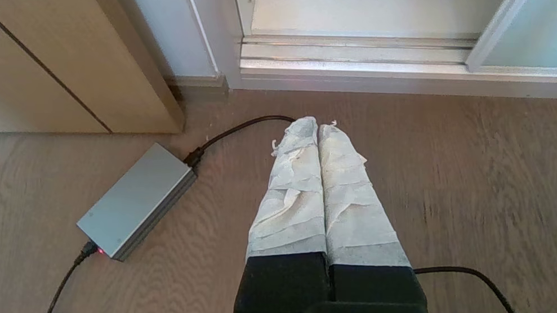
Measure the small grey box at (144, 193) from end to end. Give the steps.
Actual span ≈ 20.6 cm
Opposite edges: (97, 244), (178, 159)
Span in pixels = √((178 − 97)² + (244 − 159)²) = 117 px
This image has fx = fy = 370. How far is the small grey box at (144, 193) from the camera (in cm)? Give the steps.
Depth = focal length × actual span ÷ span in pixels = 370 × 20.6 ÷ 117 = 65.1 cm
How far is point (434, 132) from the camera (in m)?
0.789
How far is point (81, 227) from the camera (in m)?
0.669
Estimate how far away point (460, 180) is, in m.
0.741
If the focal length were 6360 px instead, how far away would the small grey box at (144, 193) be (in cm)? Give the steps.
Depth = focal length × actual span ÷ span in pixels = 6360 × 20.6 ÷ 117 = 1119.8 cm
